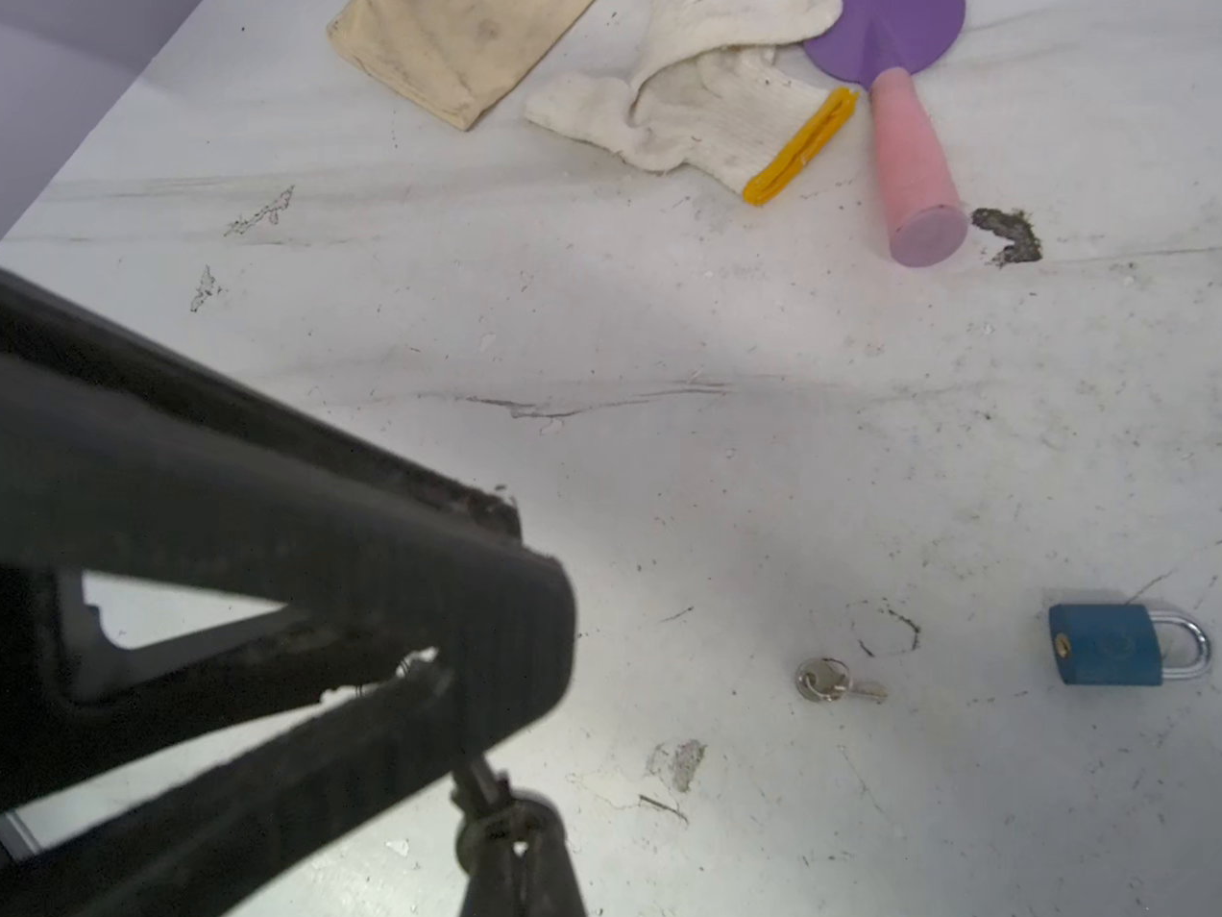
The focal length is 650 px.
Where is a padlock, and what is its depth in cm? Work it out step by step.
Location: (1106, 645)
Edge pixels: (1130, 604), (1130, 684)
Size in pixels = 684 - 604 = 80 px
True size ≈ 2.5 cm
Distance from the camera = focal length × true size / size in pixels = 650 × 2.5 / 80 = 20.3 cm
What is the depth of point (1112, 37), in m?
0.29
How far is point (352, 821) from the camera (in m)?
0.06
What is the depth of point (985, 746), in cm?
21.8
